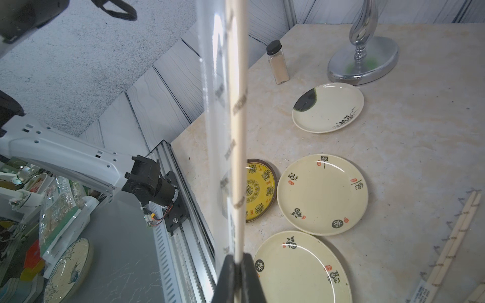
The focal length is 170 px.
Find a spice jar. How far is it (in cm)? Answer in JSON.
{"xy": [273, 48], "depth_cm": 47.8}
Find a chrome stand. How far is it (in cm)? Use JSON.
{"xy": [359, 63], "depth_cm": 40.9}
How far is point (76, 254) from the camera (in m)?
0.553
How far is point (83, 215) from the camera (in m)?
0.597
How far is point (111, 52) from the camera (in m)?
0.501
